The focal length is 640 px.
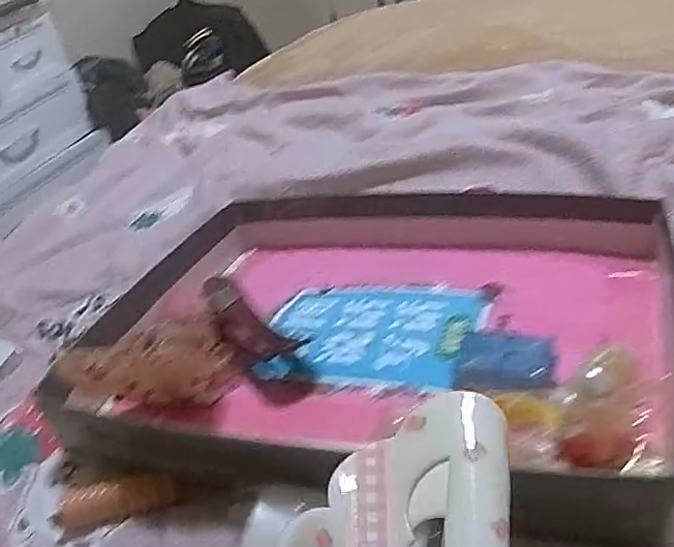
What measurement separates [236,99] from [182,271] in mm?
517

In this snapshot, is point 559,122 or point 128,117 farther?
point 128,117

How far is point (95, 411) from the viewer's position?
298 millimetres

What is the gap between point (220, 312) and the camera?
0.354 meters

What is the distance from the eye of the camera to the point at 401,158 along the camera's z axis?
0.513 m

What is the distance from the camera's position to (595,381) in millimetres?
224

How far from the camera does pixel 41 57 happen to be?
152.7 centimetres

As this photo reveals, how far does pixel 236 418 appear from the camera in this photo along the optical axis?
1.017ft

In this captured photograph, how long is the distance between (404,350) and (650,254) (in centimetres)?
16.9

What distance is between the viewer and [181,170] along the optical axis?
0.681m

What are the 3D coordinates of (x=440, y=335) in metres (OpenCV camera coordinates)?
(0.054, 0.032, 0.329)

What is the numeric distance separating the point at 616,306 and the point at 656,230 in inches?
2.76

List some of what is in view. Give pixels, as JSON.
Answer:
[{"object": "orange coiled hair tie", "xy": [116, 499]}]

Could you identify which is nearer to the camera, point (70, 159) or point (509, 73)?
point (509, 73)

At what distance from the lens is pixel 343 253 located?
441mm

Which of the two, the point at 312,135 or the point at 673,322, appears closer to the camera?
the point at 673,322

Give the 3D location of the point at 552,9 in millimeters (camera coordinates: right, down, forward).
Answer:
(431, -580, 1216)

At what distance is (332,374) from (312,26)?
3521mm
